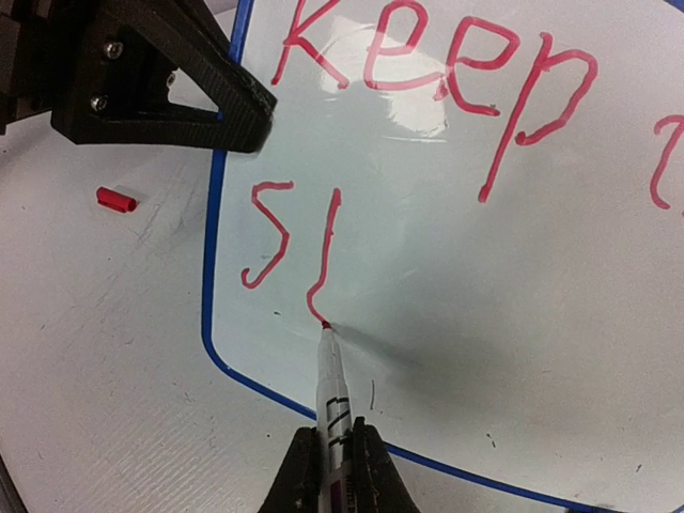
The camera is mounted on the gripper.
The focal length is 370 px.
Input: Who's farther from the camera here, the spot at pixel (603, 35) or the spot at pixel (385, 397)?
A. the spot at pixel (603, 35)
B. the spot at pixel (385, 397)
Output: B. the spot at pixel (385, 397)
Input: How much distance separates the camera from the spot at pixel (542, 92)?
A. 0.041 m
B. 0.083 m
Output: B. 0.083 m
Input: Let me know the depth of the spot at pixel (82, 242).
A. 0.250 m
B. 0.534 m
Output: A. 0.250 m
